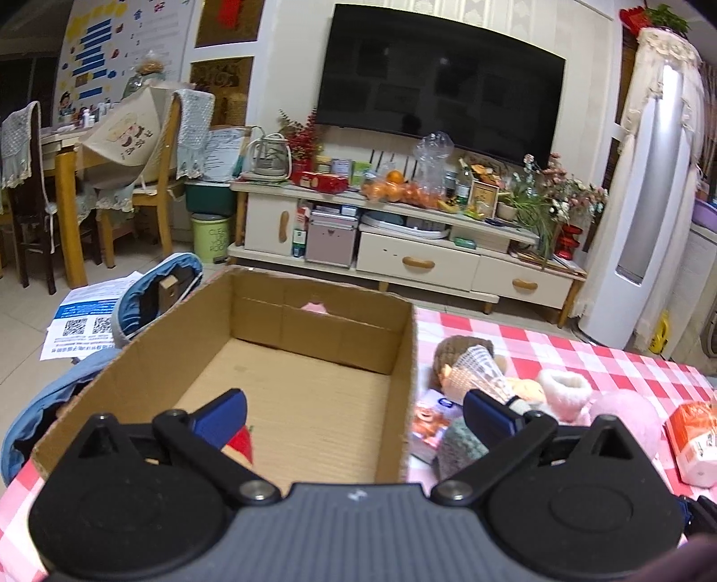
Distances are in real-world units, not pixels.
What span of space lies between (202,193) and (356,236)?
2.376ft

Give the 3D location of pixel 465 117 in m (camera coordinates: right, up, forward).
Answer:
(0.488, 0.898, 1.265)

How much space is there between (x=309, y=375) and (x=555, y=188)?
5.071ft

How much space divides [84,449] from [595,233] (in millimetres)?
1841

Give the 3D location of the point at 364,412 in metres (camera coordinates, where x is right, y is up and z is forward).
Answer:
(0.007, -0.091, 0.309)

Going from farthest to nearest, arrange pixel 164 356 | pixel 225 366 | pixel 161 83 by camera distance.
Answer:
pixel 161 83
pixel 225 366
pixel 164 356

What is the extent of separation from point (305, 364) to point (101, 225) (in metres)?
1.478

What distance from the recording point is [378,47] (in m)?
1.131

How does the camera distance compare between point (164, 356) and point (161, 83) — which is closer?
point (164, 356)

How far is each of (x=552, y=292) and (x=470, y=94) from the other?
3.244 feet

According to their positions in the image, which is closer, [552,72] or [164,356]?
[164,356]

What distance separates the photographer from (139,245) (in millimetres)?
1510

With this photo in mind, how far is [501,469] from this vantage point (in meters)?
0.066

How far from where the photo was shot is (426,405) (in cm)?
29.7

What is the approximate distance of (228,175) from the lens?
54.17 inches

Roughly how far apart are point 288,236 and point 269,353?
42.82 inches

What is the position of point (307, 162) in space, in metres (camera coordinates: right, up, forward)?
(-0.219, 0.677, 1.359)

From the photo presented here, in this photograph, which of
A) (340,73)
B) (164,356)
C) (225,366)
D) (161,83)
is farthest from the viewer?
(340,73)

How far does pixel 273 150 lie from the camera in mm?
1298

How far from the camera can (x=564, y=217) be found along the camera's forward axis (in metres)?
1.297

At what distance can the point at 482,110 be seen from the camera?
4.073 ft

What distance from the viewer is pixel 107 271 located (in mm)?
1239

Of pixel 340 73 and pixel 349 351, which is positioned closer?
pixel 349 351
